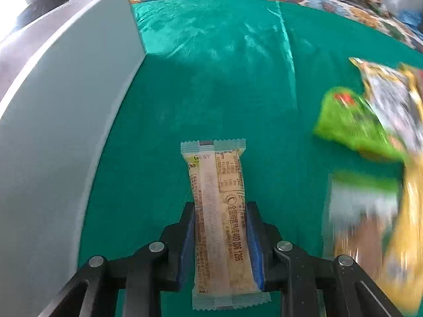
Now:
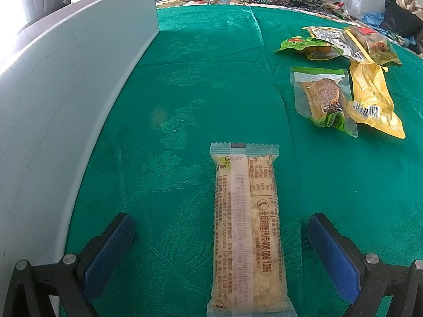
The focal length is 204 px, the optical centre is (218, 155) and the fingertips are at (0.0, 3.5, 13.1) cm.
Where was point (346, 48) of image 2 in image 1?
[410, 129]
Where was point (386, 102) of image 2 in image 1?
out of view
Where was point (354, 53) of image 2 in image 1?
[416, 138]
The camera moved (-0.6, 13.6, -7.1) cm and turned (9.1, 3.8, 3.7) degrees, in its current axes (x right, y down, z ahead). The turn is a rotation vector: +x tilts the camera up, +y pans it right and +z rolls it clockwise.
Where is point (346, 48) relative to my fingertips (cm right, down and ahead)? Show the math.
Same point in image 1: (410, 129)
Lens distortion: too large to triangulate
Depth ≈ 21.0 cm
Right of the camera ≈ 17.6 cm
Down from the camera ≈ -14.7 cm
Offset = (right, down, depth) − fingertips = (17.6, -14.7, 21.0) − (0.0, 3.5, 13.1) = (17.6, -18.2, 7.9) cm
Between the fingers? no
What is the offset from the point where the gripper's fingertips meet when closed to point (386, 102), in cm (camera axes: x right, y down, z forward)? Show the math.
Same point in image 1: out of view, so can't triangulate
Depth ≈ 15.4 cm
Right of the camera ≈ 17.5 cm
Down from the camera ≈ -5.6 cm
Offset = (right, down, depth) − fingertips = (17.5, -5.6, 15.4) − (0.0, 3.5, 13.1) = (17.5, -9.1, 2.3) cm
Between the fingers? no
